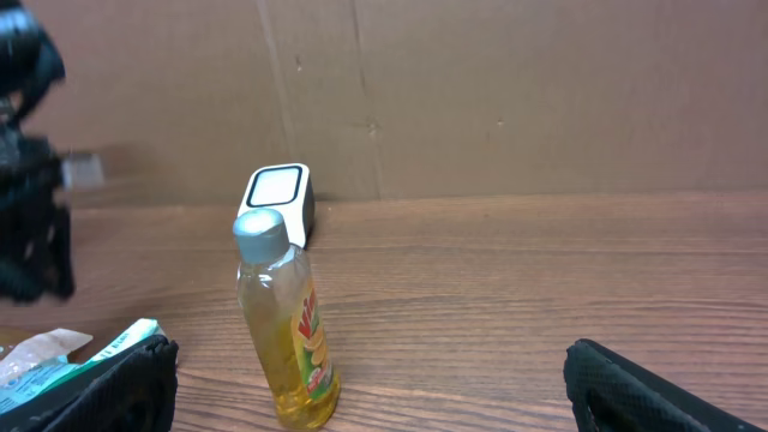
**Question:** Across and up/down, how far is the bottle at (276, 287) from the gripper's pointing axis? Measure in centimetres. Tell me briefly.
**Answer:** Move 6.5 centimetres to the left and 7.1 centimetres down.

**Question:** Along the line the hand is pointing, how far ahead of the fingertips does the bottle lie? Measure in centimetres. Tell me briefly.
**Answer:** 12.9 centimetres in the pointing direction.

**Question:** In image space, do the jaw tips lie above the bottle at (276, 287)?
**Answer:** No.

